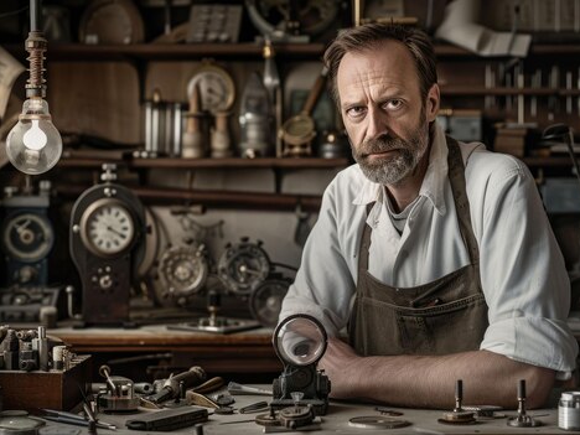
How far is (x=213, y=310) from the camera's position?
5.53 m

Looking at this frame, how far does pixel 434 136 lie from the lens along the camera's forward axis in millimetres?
3611

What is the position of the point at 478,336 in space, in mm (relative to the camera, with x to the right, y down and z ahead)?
(580, 366, 3406)

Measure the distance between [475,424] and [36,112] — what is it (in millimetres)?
1436

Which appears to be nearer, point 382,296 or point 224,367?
point 382,296

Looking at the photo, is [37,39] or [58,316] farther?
[58,316]

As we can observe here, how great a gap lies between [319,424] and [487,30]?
3.71 meters

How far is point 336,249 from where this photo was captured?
12.1 feet

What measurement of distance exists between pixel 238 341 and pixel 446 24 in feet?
6.94

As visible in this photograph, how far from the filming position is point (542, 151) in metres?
6.01

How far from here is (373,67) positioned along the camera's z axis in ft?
11.4

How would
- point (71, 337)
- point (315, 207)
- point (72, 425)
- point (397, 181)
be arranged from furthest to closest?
point (315, 207)
point (71, 337)
point (397, 181)
point (72, 425)

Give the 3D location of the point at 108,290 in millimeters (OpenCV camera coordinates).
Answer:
(-894, 360, 5521)

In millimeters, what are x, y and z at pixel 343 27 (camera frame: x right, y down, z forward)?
(303, -1065, 6251)

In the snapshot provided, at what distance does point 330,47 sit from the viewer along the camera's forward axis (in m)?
3.62

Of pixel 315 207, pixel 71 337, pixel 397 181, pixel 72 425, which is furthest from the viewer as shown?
pixel 315 207

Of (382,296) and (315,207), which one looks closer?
(382,296)

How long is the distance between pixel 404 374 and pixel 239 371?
2352mm

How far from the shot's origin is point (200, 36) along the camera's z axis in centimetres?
611

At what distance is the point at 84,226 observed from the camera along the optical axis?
5.51 m

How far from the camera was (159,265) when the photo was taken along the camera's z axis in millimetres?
5960

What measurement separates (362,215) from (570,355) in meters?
0.94

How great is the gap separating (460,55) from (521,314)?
317 centimetres
